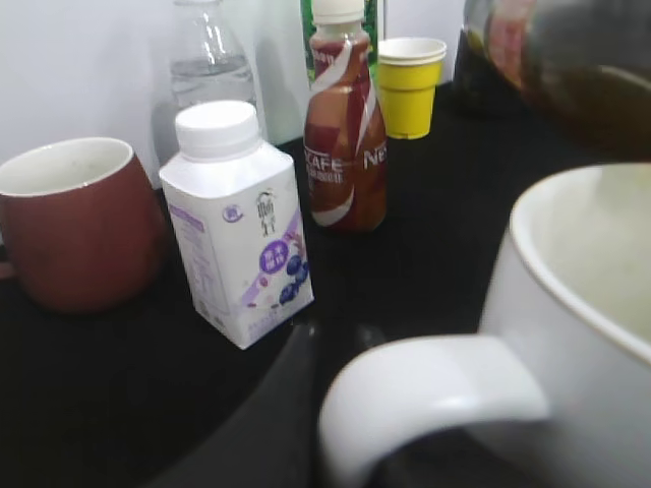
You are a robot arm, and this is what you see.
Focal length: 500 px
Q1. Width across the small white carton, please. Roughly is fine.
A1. approximately 67 mm

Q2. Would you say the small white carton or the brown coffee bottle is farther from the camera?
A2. the brown coffee bottle

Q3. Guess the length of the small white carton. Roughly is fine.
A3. approximately 125 mm

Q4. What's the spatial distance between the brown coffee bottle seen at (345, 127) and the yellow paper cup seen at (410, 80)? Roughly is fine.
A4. approximately 184 mm

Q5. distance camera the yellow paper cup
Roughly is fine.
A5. approximately 472 mm

